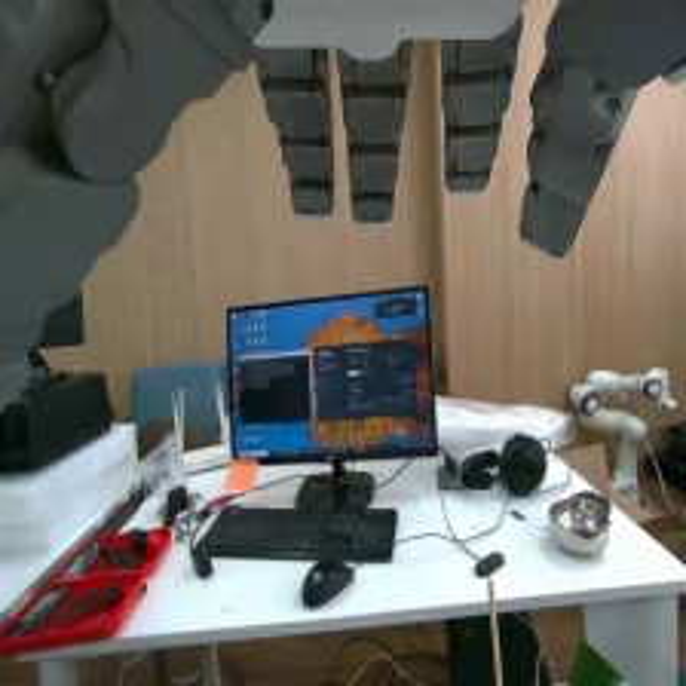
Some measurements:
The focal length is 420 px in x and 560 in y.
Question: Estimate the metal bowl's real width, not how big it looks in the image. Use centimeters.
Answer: 10.9

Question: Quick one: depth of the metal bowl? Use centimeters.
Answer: 80.3

